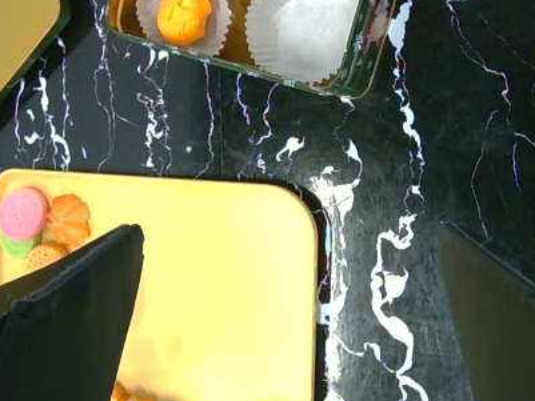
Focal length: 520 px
(1) From the middle of the image, which direction, right or left, should a sideways sweep go so that it meets the orange cookie at pixel (68, 216) on its way to the border? Format: JSON
Solution: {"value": "left"}
(2) Is the pixel column number of the orange cookie at pixel (68, 216) higher than that of the image's centre column? Format: JSON
Solution: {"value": "no"}
(3) Would the pink cookie at pixel (20, 216) survive a crop that discards everything to the right of the gripper? Format: JSON
Solution: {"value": "yes"}
(4) Should a stitched panorama frame go on the left or right edge to reveal more space on the side of the gripper opposite the pink cookie at pixel (20, 216)? Format: JSON
Solution: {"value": "right"}
